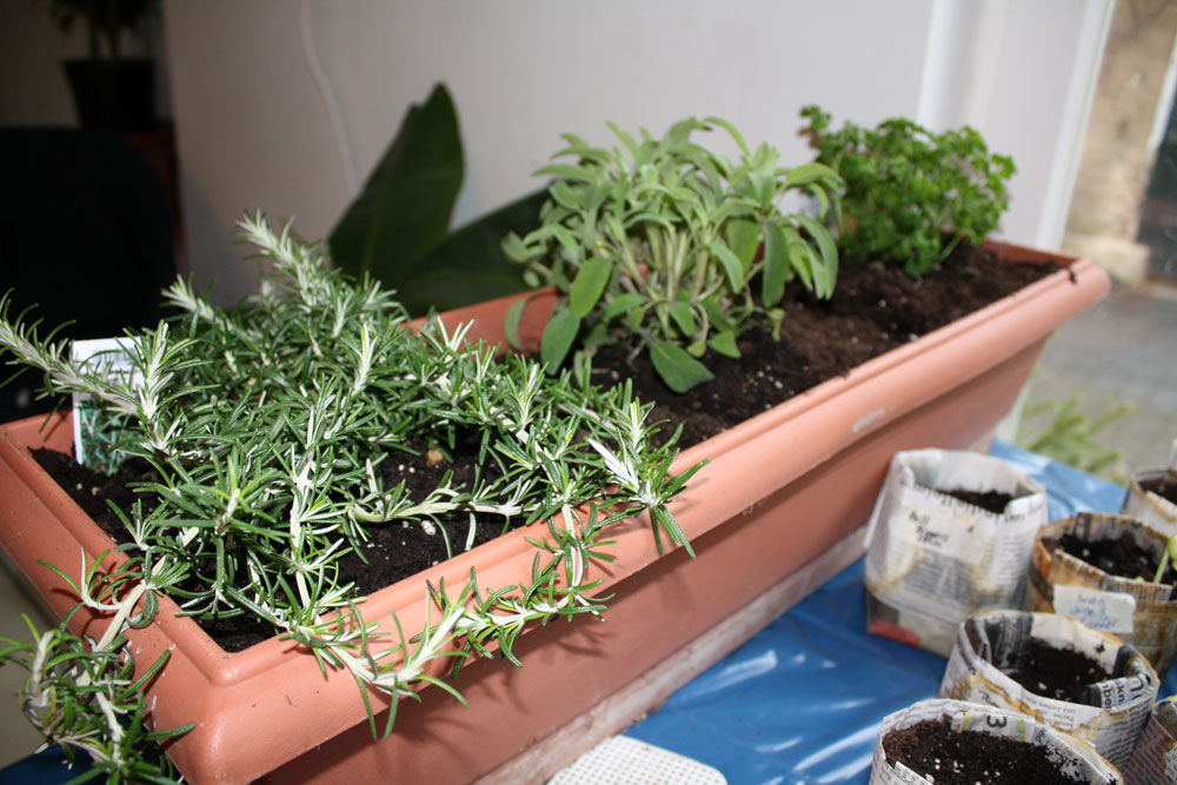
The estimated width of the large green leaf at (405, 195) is 69 millimetres.
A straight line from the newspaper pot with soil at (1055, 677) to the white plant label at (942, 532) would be 71 millimetres long.
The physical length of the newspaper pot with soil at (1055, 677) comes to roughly 77 millimetres.
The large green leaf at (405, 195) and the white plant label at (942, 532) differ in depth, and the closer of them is the white plant label.
